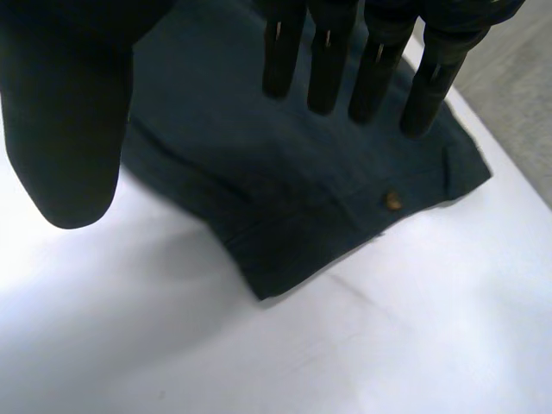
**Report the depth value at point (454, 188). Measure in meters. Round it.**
~0.35 m.

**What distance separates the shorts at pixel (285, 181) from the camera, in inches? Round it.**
~9 in.

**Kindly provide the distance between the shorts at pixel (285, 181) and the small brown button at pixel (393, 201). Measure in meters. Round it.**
~0.11 m.

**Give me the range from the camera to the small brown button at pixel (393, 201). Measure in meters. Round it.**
~0.30 m.

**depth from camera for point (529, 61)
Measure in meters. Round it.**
~0.54 m.

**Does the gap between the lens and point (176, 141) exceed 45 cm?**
No.

